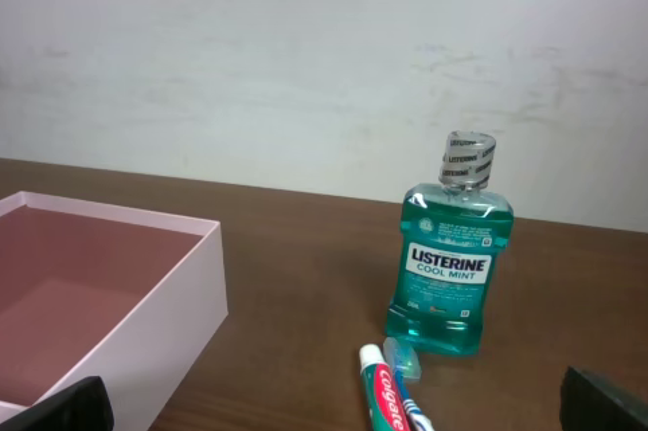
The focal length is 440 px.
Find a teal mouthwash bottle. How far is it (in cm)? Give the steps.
Position in the image: (459, 216)
Edge pixels: (401, 229), (499, 253)
Size in pixels = √((499 - 401)² + (253 - 229)²) = 101 px
Actual size ≈ 7.1 cm
Distance = focal length · actual size / size in pixels = 440 · 7.1 / 101 = 30.9 cm
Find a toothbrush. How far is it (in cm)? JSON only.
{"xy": [420, 420], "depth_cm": 28.0}
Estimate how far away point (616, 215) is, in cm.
57.3
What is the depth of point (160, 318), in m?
0.269
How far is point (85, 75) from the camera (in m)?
0.633
